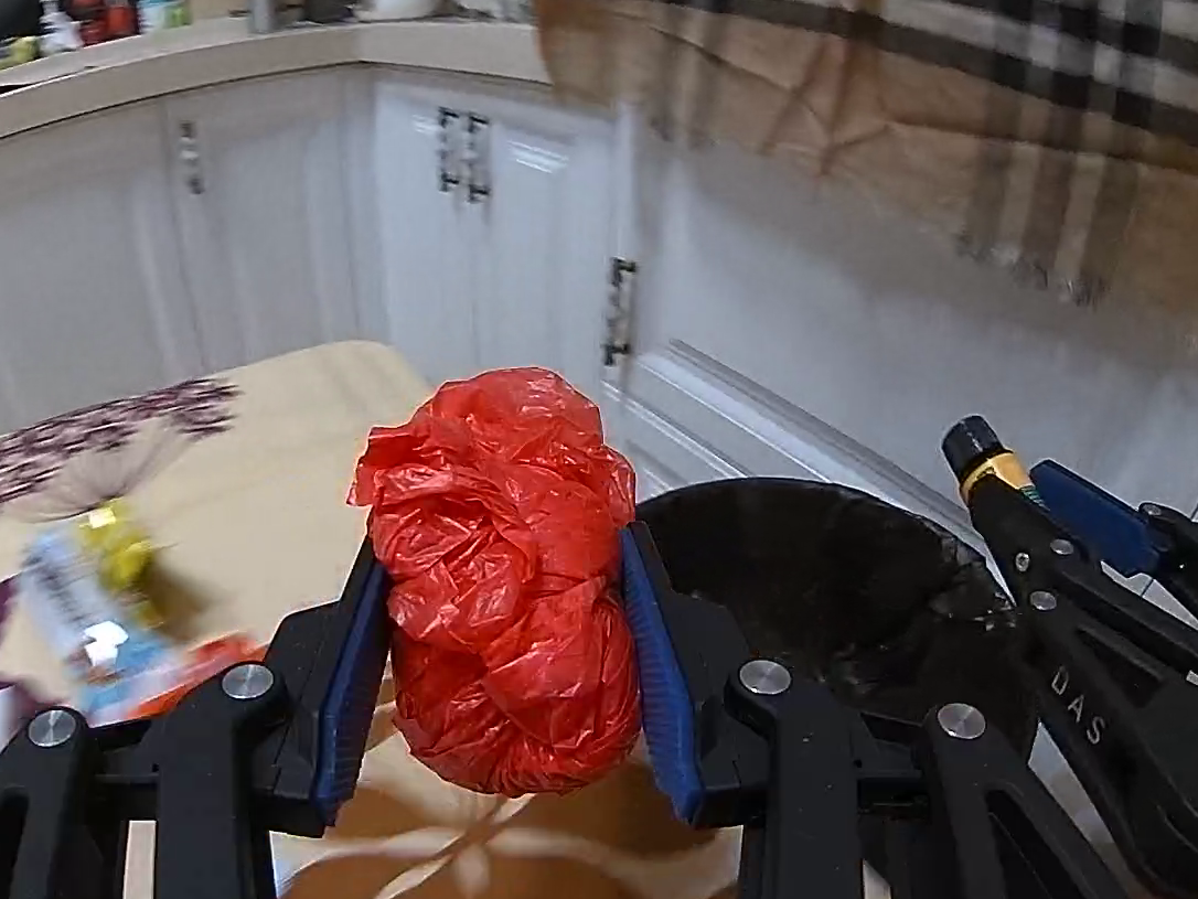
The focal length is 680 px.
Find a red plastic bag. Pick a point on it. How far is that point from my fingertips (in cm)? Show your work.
Where the fingertips would meet: at (502, 559), depth ~ 13.1 cm
Red plastic bag: at (503, 501), depth ~ 11.2 cm
Ahead = object depth - fingertip depth = 11.2 - 13.1 = -1.9 cm
Right of the fingertips ~ 0.0 cm
Down from the fingertips ~ -1.5 cm
Distance = sqrt(ahead**2 + right**2 + down**2) = sqrt((-1.9)**2 + 0.0**2 + (-1.5)**2) = 2.4 cm
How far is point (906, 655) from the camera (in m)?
0.357
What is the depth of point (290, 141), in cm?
100.4
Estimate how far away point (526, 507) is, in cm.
11.2
